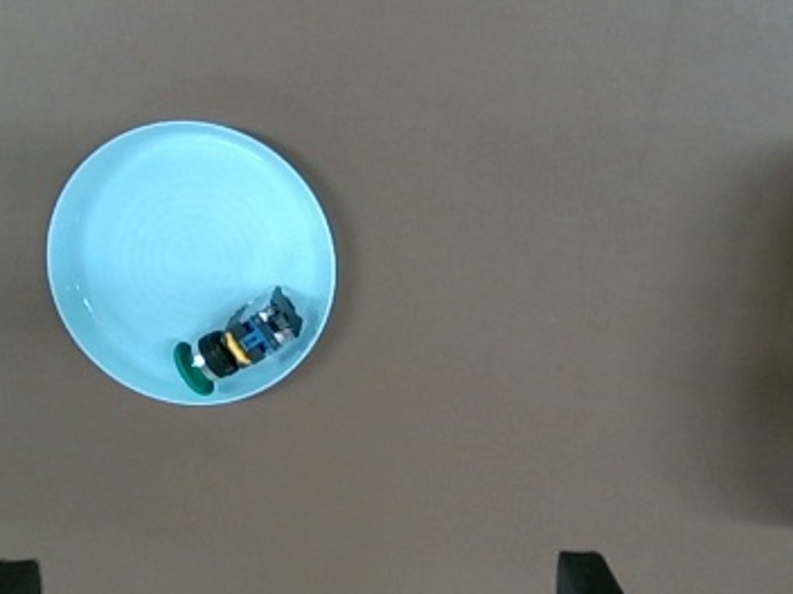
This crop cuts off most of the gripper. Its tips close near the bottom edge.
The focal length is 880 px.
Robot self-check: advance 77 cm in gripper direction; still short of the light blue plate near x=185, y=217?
No.
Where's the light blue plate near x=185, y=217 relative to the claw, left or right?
Going by the photo, left.
